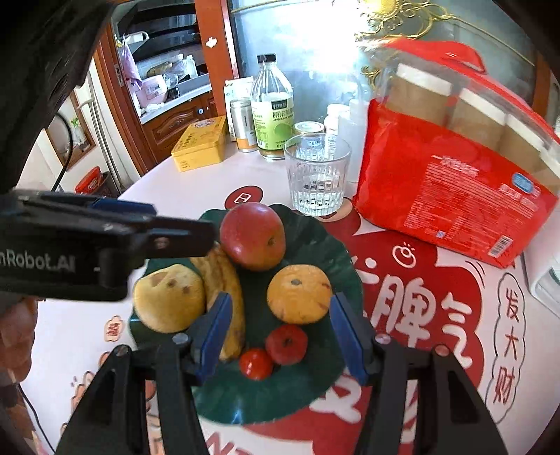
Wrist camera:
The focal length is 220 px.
Prompt: Need depth of the spot at pixel (331, 269) from the camera. [inches] Leave out the unit.
Response: 8.2

Prompt: Need depth of the spot at pixel (280, 292) from the camera. [inches] Leave out the unit.
Response: 6.6

Prompt: Need depth of the spot at pixel (117, 129) from the camera. [inches] Leave out the unit.
Response: 32.9

Prompt: Need depth of the spot at pixel (276, 417) from the camera. [inches] Leave out the unit.
Response: 4.8

Prompt: Need depth of the spot at pixel (392, 247) from the camera. [inches] Leave out the unit.
Response: 9.5

Prompt: Need depth of the spot at pixel (369, 258) from the camera. [inches] Leave out the unit.
Response: 9.2

Prompt: In this picture, how far from the camera is the spot at pixel (285, 116), in inches? Leave out the unit.
Response: 12.4

